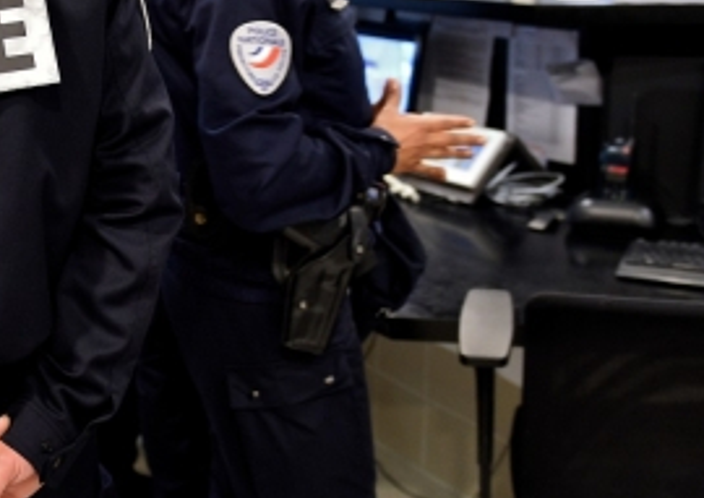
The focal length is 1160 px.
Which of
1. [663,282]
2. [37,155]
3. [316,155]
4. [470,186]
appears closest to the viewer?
[37,155]

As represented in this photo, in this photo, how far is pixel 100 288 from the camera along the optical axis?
1183 mm

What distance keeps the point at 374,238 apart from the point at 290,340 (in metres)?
0.21

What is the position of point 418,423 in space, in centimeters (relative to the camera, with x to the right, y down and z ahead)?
(14, 37, 252)

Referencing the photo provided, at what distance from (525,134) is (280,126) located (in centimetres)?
105

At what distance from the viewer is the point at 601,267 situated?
6.21 feet

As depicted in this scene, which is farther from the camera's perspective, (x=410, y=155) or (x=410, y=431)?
(x=410, y=431)

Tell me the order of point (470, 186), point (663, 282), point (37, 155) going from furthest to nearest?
point (470, 186)
point (663, 282)
point (37, 155)

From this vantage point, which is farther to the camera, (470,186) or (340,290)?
(470,186)

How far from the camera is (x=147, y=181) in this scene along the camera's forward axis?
1198 mm

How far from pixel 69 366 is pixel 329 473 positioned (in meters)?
0.49

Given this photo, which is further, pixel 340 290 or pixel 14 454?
pixel 340 290

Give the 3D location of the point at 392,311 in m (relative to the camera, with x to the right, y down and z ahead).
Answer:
(0.06, 0.09, 1.66)

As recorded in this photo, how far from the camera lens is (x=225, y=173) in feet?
4.60

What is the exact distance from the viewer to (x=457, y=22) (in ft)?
7.94

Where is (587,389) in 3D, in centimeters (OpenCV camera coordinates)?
(27, 16, 140)

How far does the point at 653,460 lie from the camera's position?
1.43 metres

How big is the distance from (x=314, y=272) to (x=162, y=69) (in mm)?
326

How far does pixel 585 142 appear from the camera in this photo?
2.26 meters

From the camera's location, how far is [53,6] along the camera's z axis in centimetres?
108

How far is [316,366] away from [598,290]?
1.62ft

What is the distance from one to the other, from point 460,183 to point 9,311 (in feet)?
4.07

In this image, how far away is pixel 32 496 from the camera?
1.22 m
